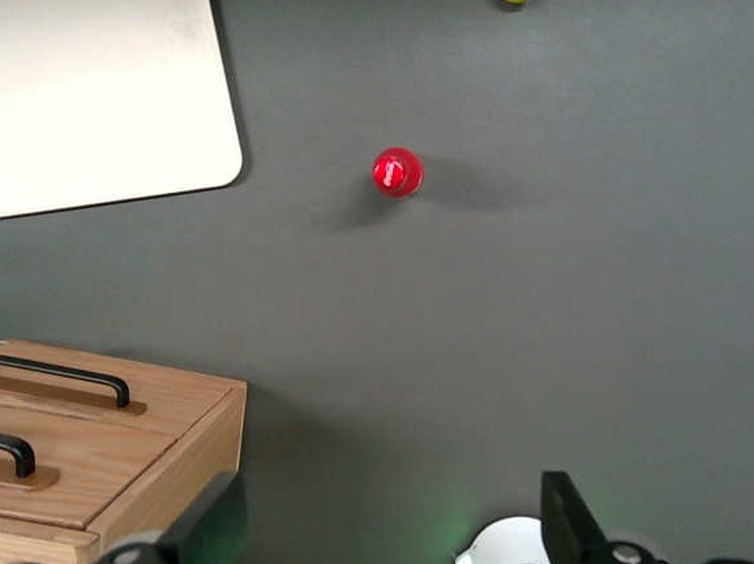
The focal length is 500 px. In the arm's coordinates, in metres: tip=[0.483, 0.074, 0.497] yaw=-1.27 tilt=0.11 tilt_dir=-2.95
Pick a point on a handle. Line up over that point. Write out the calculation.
Handle: pixel (15, 444)
Going straight down, the gripper lands at: (417, 256)
Offset right in the image ≈ -0.347 m
Offset up in the image ≈ -0.120 m
Image right, in the arm's axes = (cos(yaw), sin(yaw)) = (cos(-1.27), sin(-1.27)) = (0.296, -0.955)
Image up, in the arm's axes = (-sin(yaw), cos(yaw)) = (0.955, 0.296)
Move = offset right × image right + offset up × image up = -0.347 × (0.296, -0.955) + (-0.120) × (0.955, 0.296) = (-0.217, 0.296) m
New position = tip + move = (0.483, 0.074) + (-0.217, 0.296) = (0.266, 0.370) m
Length of the move = √((-0.217)² + 0.296²) = 0.367 m
Already lined up (within 0.02 m)? 0.367 ≥ 0.02, so no
